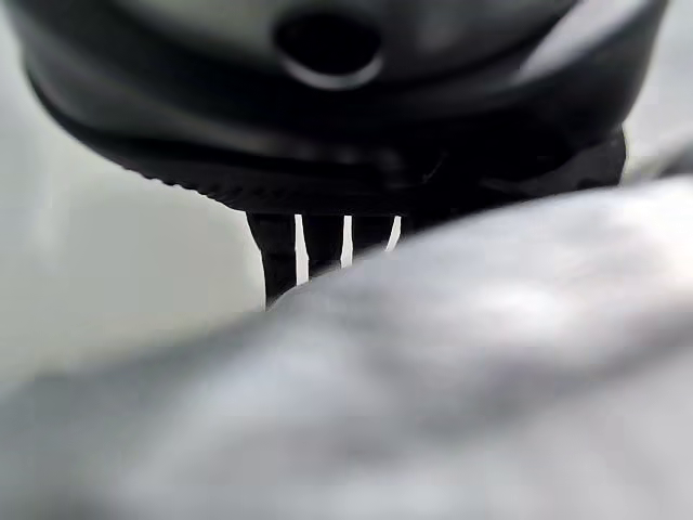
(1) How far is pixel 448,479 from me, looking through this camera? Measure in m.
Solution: 0.057m
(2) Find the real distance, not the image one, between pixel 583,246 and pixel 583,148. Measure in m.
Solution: 0.025m
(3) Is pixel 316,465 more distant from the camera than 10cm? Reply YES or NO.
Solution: NO
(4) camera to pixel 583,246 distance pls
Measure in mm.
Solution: 80mm
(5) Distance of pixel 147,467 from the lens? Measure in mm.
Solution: 73mm
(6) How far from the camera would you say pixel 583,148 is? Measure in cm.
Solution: 8.3cm
